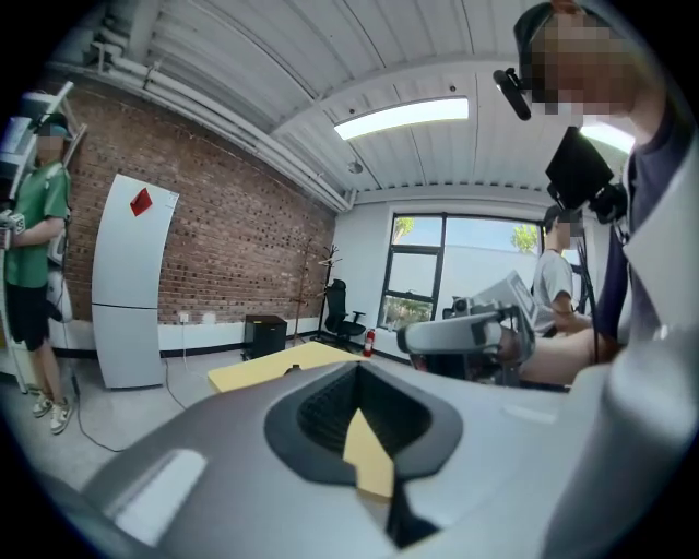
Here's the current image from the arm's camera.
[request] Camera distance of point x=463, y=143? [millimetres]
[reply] About 1357 millimetres
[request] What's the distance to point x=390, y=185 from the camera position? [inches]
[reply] About 101.8 inches
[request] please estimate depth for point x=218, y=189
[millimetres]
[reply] About 1401 millimetres
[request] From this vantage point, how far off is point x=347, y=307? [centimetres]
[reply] About 294.8 centimetres
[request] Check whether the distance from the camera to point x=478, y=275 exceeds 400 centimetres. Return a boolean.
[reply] False
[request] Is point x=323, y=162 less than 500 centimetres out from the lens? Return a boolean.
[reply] True
